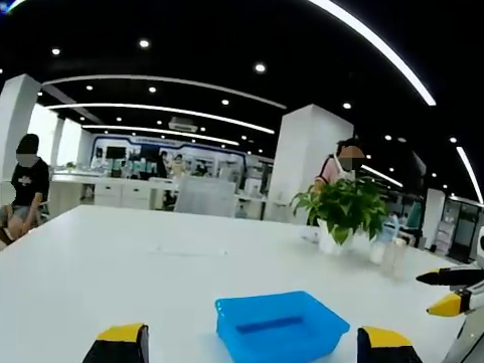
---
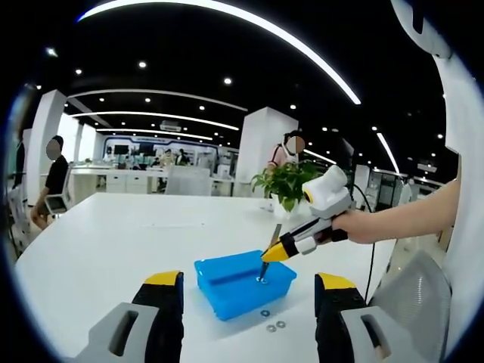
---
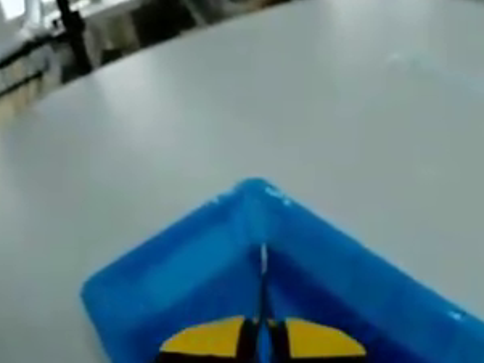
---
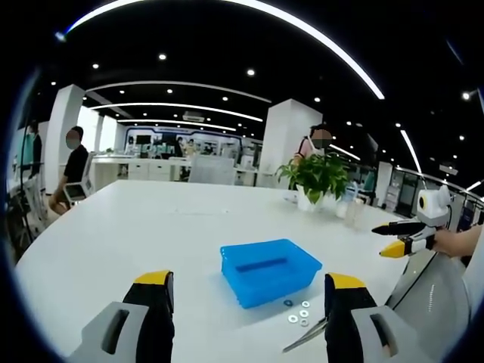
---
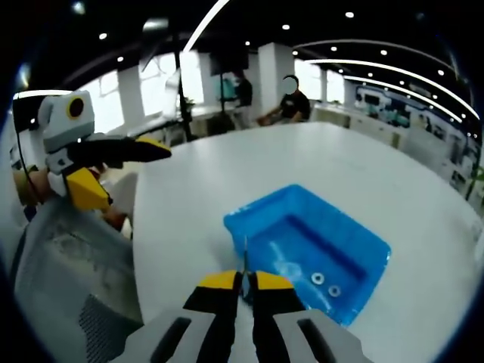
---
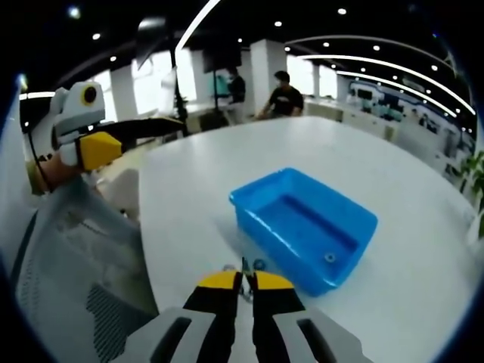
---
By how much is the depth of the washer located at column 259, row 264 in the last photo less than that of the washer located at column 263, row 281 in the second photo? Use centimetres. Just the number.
13.8
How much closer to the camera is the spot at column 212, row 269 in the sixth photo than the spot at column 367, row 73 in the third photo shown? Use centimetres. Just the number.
23.2
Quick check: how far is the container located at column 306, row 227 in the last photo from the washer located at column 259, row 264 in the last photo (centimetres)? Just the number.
9.0
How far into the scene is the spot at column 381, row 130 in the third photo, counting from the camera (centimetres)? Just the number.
30.7
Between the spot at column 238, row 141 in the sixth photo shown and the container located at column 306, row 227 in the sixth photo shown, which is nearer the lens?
container located at column 306, row 227 in the sixth photo shown
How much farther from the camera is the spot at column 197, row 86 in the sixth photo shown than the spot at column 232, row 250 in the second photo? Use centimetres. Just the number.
285.0
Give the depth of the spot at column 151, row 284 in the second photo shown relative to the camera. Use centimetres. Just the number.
7.4
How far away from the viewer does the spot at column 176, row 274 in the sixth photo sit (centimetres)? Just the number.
16.9
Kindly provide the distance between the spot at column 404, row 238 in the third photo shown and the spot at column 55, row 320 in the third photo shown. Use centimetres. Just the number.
25.1
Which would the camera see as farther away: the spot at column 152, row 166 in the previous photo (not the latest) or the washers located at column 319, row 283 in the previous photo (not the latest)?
spot at column 152, row 166 in the previous photo (not the latest)
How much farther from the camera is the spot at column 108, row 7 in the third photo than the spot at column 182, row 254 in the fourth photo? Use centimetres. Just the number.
143.4
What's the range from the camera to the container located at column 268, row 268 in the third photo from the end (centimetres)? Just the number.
32.0
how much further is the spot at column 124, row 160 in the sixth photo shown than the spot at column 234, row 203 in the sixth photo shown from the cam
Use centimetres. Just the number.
261.9
